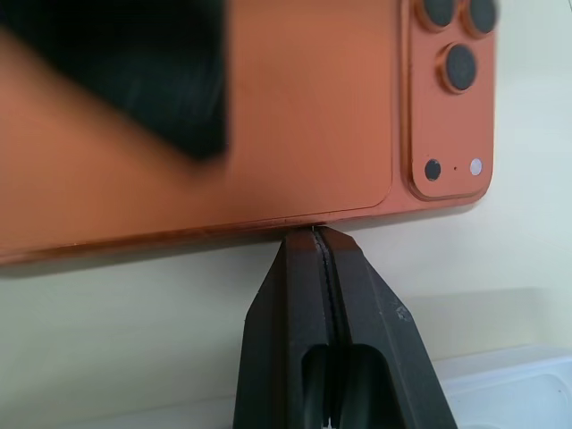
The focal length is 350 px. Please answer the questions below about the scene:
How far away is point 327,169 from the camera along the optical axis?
9.2cm

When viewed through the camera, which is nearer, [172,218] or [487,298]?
[172,218]

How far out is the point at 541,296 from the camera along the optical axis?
5.02 inches

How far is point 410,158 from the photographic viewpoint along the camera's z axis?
99 millimetres

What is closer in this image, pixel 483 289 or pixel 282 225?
pixel 282 225

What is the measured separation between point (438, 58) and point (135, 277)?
102mm

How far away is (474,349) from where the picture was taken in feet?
0.380

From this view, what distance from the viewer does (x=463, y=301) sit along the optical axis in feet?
0.386

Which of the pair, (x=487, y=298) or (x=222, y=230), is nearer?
(x=222, y=230)

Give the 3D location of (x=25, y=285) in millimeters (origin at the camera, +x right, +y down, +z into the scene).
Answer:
(-59, 17, 81)

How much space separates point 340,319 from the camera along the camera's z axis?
62 mm

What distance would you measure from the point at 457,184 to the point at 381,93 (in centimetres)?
3.7

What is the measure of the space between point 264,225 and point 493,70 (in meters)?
0.097

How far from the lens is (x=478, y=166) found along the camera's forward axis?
0.374 feet

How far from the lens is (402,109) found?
99 millimetres

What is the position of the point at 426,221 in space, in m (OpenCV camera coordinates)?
(0.048, 0.002, 0.117)

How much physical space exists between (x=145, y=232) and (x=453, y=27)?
0.102 metres

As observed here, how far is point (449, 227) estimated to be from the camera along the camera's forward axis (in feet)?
0.388

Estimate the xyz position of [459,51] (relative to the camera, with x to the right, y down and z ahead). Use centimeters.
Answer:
(5.2, -4.7, 10.1)

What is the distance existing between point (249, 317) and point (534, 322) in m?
0.115
